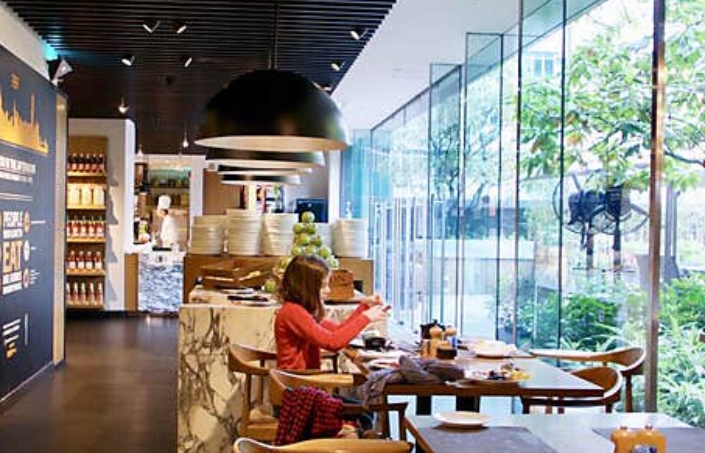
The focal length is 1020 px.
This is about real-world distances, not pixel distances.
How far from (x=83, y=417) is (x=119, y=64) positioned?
4798 mm

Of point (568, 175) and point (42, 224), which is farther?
point (42, 224)

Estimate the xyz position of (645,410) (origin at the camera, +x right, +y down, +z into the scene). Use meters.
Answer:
(1.95, 1.23, 6.83)

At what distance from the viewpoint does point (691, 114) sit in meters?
6.65

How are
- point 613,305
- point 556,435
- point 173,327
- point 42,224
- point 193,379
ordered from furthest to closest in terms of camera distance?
point 173,327, point 42,224, point 613,305, point 193,379, point 556,435

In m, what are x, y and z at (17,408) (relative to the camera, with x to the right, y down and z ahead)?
(-2.77, 1.50, 8.30)

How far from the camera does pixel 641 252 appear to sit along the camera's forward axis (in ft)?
22.9

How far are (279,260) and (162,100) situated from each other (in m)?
6.44

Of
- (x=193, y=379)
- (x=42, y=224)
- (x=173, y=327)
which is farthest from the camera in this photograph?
(x=173, y=327)

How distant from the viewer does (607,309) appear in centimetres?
747

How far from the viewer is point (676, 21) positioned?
22.3 feet

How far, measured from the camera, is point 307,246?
8141mm

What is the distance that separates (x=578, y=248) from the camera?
314 inches

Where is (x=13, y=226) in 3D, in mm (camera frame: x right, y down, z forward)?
(-2897, 1, 8668)

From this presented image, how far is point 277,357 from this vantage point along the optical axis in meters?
5.24

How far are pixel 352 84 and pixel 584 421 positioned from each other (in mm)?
10863

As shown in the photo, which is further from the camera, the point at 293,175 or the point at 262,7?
the point at 293,175

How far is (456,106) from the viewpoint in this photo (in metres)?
12.1

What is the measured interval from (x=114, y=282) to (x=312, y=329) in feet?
40.4

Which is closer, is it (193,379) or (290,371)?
(290,371)

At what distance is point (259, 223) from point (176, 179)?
46.3 ft

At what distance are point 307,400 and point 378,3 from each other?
5.06 metres

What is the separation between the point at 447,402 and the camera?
7784 millimetres
